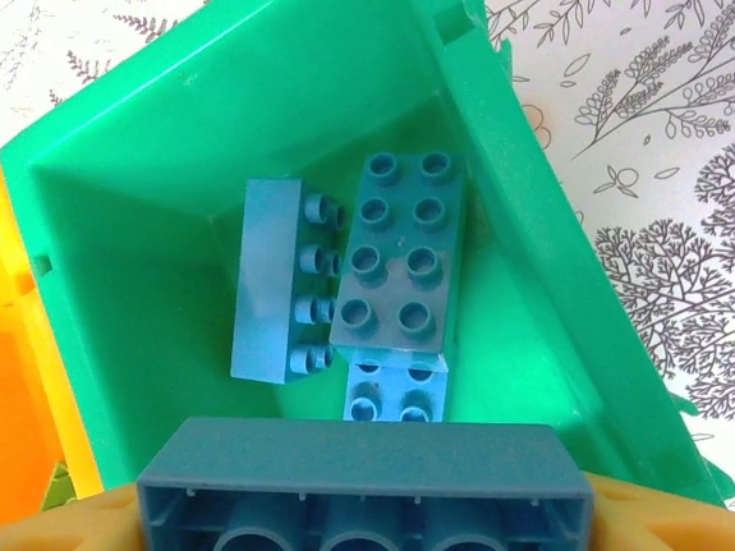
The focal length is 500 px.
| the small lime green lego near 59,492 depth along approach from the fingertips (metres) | 0.077 |
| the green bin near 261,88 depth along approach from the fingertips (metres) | 0.071 |
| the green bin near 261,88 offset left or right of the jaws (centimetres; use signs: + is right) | -2.6 |
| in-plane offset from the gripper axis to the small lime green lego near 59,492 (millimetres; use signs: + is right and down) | -119, 77 |
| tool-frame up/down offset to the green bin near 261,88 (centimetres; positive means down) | -6.8 |
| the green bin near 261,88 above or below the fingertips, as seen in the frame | above |
